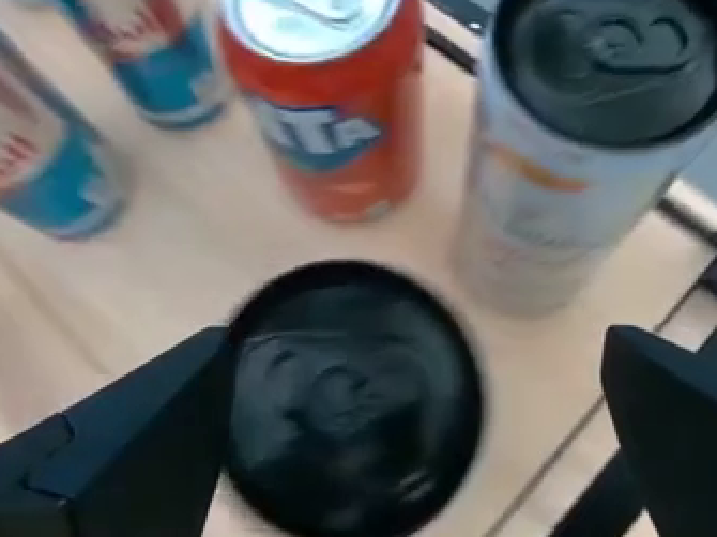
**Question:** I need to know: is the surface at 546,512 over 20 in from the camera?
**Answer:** nope

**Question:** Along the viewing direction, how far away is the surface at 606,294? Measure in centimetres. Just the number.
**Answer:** 29.1

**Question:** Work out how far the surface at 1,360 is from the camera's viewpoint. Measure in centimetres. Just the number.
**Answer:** 35.3

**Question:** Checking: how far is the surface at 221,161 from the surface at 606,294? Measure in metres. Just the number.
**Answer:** 0.181

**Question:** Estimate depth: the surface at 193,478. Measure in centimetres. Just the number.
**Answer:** 8.9

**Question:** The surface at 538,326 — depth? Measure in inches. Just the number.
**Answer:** 11.4

